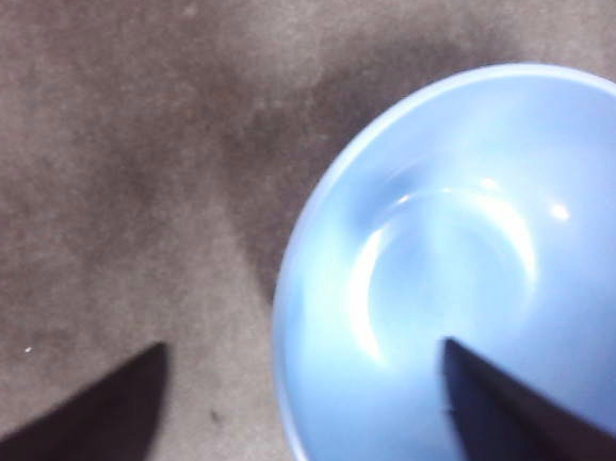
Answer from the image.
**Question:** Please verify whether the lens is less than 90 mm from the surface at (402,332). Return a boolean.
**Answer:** False

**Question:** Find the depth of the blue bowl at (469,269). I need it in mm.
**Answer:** 168 mm.

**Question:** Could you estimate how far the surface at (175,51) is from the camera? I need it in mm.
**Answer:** 161 mm.

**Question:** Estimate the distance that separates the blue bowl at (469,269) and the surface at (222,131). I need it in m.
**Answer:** 0.097 m.

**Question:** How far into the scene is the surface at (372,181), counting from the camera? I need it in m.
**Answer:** 0.146 m.

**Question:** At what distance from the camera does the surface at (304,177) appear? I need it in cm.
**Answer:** 16.9 cm.

